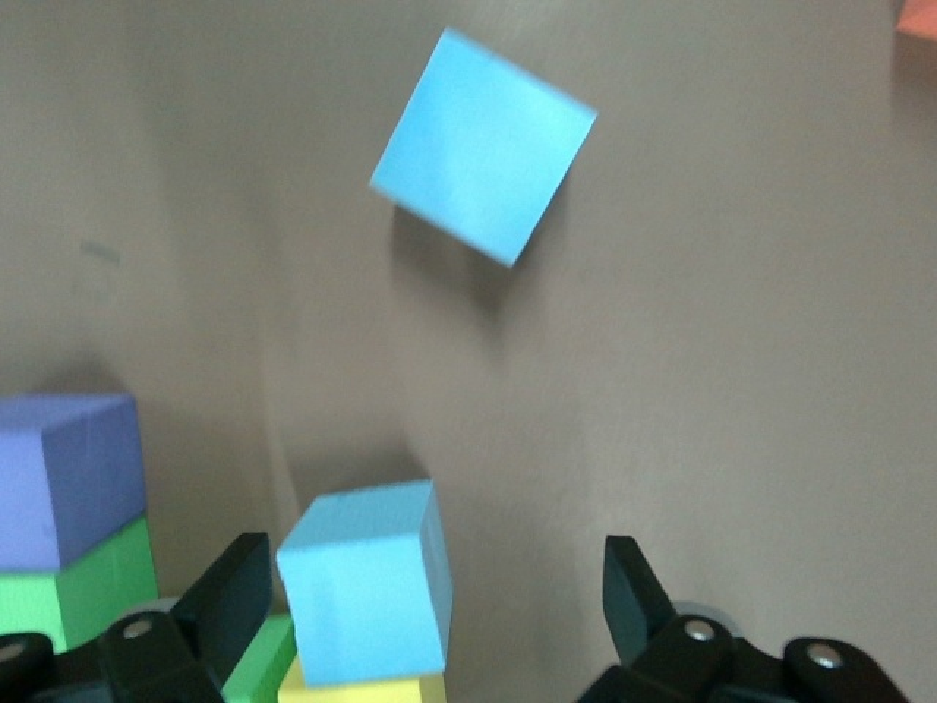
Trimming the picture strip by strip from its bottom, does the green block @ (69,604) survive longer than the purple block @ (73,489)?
no
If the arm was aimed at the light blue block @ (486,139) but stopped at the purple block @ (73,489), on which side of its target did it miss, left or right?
left
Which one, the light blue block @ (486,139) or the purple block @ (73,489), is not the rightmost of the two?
the purple block
